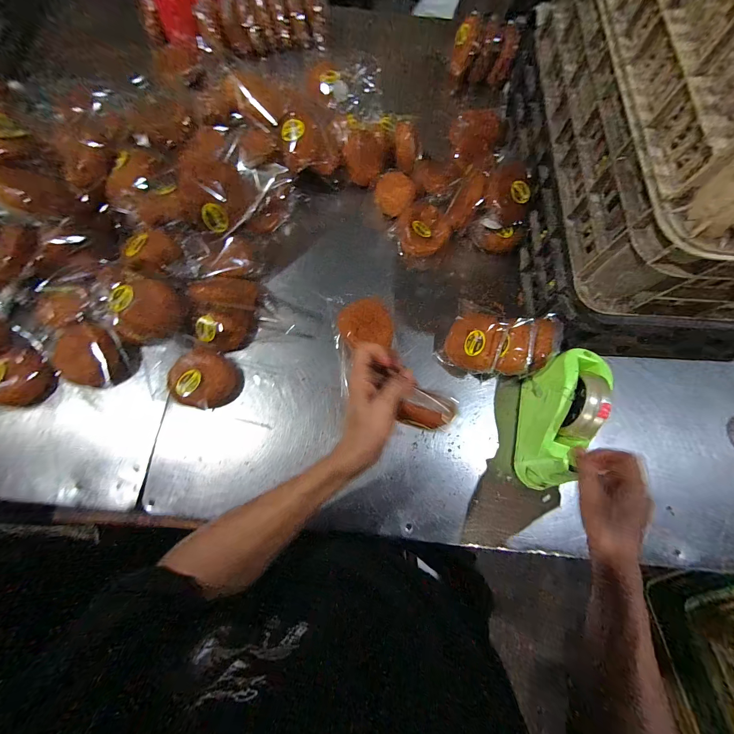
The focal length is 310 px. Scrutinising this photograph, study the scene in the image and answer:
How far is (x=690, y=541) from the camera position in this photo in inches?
18.87

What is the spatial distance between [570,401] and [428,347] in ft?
0.74

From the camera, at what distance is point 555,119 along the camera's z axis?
50.4cm

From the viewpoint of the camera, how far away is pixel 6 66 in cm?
71.2

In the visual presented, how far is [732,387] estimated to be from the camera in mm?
553

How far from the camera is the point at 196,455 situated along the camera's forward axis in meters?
0.49

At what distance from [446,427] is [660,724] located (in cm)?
33.7

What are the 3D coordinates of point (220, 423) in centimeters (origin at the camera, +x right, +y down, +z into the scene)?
(-23.6, 9.1, 50.2)

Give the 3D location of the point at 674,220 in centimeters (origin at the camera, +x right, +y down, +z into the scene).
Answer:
(29.8, -14.2, 30.2)

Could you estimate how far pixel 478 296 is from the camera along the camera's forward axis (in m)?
0.59

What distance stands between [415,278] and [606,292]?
29.2cm

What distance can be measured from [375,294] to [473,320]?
0.586 ft

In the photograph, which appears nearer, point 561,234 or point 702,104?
point 702,104

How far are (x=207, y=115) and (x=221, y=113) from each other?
0.091ft

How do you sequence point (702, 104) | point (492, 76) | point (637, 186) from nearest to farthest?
point (702, 104) → point (637, 186) → point (492, 76)

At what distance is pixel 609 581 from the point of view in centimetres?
31.3

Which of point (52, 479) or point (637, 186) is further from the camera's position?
point (52, 479)

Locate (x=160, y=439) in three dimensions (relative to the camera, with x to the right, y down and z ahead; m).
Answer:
(-0.328, 0.116, 0.496)

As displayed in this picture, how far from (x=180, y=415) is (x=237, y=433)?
95mm

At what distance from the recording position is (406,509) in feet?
1.58

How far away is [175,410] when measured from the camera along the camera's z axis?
500 mm

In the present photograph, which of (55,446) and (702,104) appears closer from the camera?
(702,104)

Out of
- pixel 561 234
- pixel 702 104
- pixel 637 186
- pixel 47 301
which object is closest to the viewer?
pixel 702 104
